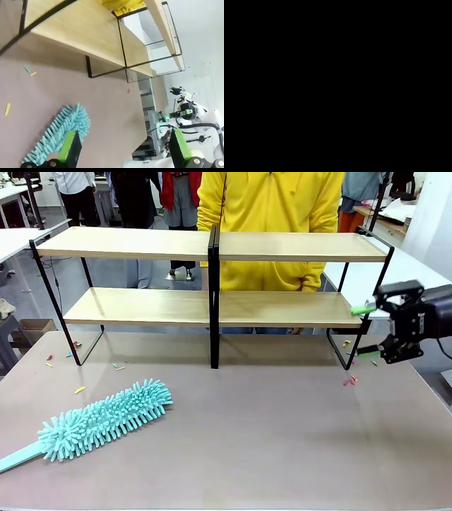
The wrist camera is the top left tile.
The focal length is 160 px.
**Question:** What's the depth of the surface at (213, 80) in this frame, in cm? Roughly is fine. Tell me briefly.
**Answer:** Estimated at 303 centimetres.

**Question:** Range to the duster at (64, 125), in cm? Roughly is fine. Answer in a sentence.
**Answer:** The duster at (64, 125) sits about 44 centimetres away.

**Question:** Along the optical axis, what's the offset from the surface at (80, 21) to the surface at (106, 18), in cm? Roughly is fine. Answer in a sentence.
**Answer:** My estimate is 15 centimetres.

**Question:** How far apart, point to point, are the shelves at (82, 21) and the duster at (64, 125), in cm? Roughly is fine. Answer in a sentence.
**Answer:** That's roughly 29 centimetres.

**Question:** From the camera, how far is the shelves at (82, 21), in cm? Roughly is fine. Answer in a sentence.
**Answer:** The camera is 37 centimetres from the shelves at (82, 21).

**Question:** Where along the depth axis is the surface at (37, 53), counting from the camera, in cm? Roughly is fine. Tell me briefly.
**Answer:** 42 centimetres from the camera.

